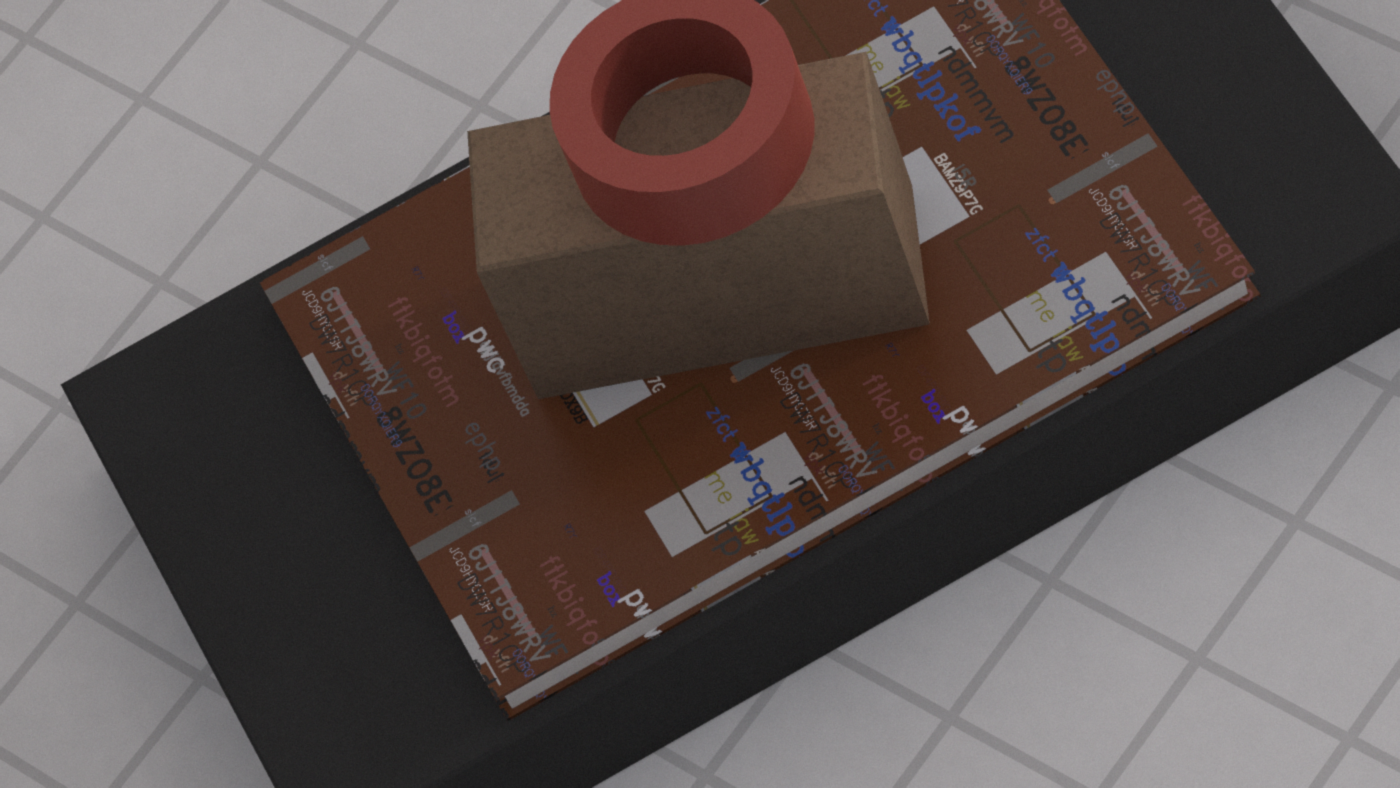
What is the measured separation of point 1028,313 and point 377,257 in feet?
0.460

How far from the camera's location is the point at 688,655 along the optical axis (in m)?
1.021

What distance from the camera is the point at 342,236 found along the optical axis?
1076 millimetres

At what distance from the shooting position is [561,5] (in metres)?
1.147

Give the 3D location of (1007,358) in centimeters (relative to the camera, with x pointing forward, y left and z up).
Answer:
(102.3, -6.1, 0.7)

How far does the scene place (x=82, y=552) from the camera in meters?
1.100

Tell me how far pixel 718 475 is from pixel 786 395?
0.072ft

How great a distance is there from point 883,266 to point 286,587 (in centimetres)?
14.0

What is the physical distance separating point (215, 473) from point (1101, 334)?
0.187 meters

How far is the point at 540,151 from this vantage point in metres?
1.013

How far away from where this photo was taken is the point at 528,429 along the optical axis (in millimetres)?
1040

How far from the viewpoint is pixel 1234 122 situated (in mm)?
1052

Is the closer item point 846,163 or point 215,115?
point 846,163

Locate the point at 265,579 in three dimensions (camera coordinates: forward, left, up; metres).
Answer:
(1.047, 0.089, -0.038)

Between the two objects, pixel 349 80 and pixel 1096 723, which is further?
pixel 349 80

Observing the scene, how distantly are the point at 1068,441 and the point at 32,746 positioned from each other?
0.749ft

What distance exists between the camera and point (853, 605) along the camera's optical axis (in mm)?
1036

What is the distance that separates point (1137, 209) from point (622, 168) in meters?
0.115

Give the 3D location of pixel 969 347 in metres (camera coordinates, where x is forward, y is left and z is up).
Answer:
(1.026, -0.054, 0.009)

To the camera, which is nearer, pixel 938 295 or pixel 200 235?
pixel 938 295

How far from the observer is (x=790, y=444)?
1.024 m
